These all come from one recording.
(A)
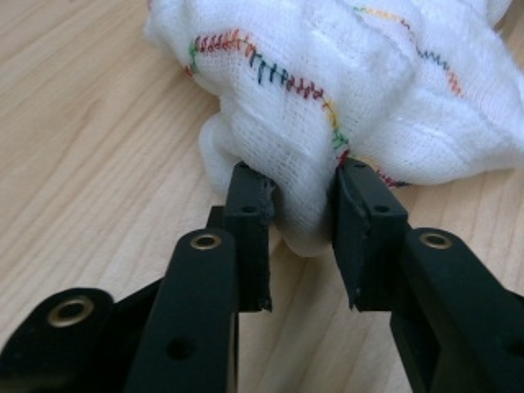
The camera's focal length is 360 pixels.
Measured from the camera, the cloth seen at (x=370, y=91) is 0.092 metres away.
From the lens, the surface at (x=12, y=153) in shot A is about 0.144 metres away.
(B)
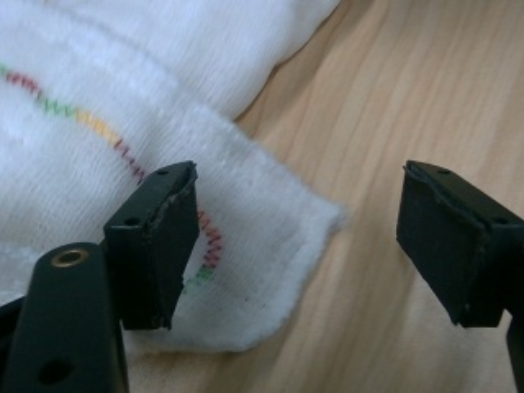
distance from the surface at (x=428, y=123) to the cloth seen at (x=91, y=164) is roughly 0.108 metres
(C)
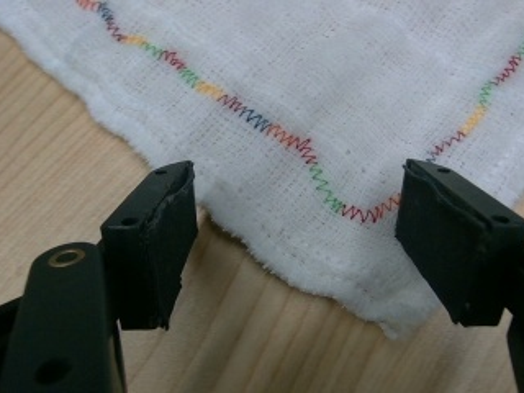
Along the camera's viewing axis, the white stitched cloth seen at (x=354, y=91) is 0.122 metres out.
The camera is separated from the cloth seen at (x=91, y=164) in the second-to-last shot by 0.092 metres.
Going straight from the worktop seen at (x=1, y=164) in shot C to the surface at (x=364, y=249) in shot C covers 0.120 metres.
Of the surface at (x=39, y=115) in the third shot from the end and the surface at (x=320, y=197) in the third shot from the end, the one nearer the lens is the surface at (x=320, y=197) in the third shot from the end.
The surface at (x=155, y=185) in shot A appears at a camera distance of 0.133 metres.
